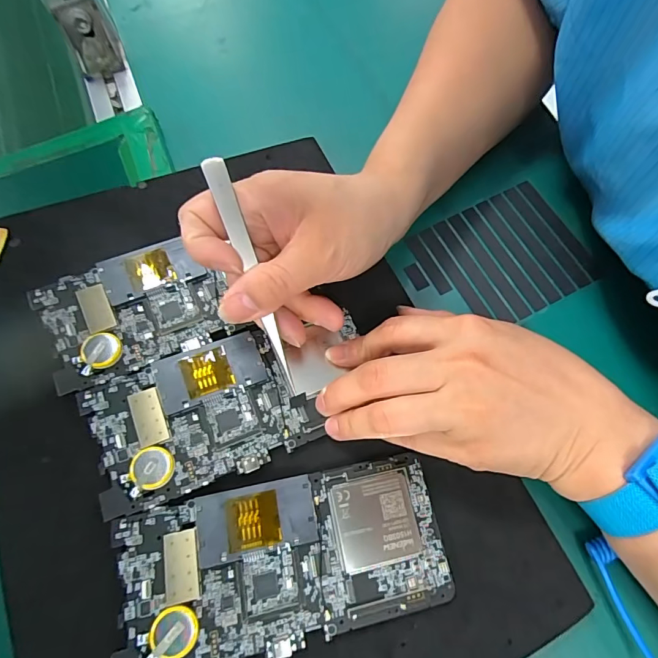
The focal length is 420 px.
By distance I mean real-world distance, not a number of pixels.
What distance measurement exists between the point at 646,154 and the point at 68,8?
0.430 m

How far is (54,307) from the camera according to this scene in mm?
248

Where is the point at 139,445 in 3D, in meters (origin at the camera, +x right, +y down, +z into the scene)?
(-0.096, 0.059, 0.219)

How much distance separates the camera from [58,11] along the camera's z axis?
1.161 feet

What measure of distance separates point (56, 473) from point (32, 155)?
243 mm

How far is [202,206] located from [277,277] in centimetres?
5.0

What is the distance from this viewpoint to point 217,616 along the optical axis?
0.193 meters

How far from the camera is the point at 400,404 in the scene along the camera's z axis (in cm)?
19.4

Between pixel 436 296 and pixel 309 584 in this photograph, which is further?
pixel 436 296

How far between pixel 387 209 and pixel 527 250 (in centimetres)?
12.9

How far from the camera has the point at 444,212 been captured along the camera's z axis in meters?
0.308

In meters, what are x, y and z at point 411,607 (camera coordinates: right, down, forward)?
(0.040, 0.135, 0.200)

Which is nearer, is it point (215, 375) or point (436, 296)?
point (215, 375)

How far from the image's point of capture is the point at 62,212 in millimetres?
285

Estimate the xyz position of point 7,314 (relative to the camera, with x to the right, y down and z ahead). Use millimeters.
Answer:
(-181, -8, 247)

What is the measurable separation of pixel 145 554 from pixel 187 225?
0.515 feet

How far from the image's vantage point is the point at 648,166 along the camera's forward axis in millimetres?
198

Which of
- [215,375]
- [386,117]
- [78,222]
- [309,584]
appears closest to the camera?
[309,584]

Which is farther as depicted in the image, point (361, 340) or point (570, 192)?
point (570, 192)

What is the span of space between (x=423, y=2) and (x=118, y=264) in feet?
1.468

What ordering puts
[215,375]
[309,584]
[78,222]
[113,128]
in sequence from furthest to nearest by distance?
1. [113,128]
2. [78,222]
3. [215,375]
4. [309,584]

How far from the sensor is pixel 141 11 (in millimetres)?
406

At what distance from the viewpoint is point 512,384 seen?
0.187m
